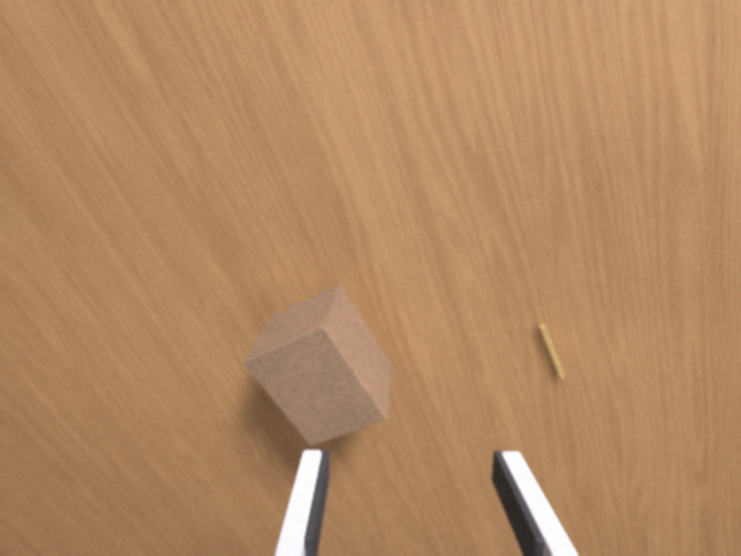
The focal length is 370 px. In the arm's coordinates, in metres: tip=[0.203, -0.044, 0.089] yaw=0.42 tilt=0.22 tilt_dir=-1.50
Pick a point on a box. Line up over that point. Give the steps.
Box: pixel (323, 367)
Going straight down, the gripper lands at: (408, 265)
Offset right in the picture ≈ -0.045 m
Offset up in the picture ≈ -0.039 m
Picture right, in the arm's axes = (cos(yaw), sin(yaw)) = (cos(0.42), sin(0.42)) = (0.913, 0.408)
Picture up, in the arm's axes = (-sin(yaw), cos(yaw)) = (-0.408, 0.913)
Move = offset right × picture right + offset up × picture up = -0.045 × (0.913, 0.408) + (-0.039) × (-0.408, 0.913) = (-0.025, -0.054) m
Goal = tip + move = (0.203, -0.044) + (-0.025, -0.054) = (0.178, -0.098) m
Distance to move = √((-0.025)² + (-0.054)²) = 0.060 m
Lined up before the move (within 0.02 m)? 0.060 ≥ 0.02, so no
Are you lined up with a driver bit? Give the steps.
Driver bit: pixel (552, 351)
Going straight down, the gripper lands at: (408, 265)
Offset right in the picture ≈ 0.096 m
Offset up in the picture ≈ -0.056 m
Picture right, in the arm's axes = (cos(yaw), sin(yaw)) = (cos(0.42), sin(0.42)) = (0.913, 0.408)
Picture up, in the arm's axes = (-sin(yaw), cos(yaw)) = (-0.408, 0.913)
Move = offset right × picture right + offset up × picture up = 0.096 × (0.913, 0.408) + (-0.056) × (-0.408, 0.913) = (0.110, -0.012) m
Goal = tip + move = (0.203, -0.044) + (0.110, -0.012) = (0.313, -0.056) m
Distance to move = √(0.110² + (-0.012)²) = 0.111 m
Lined up (within 0.02 m)? 0.111 ≥ 0.02, so no
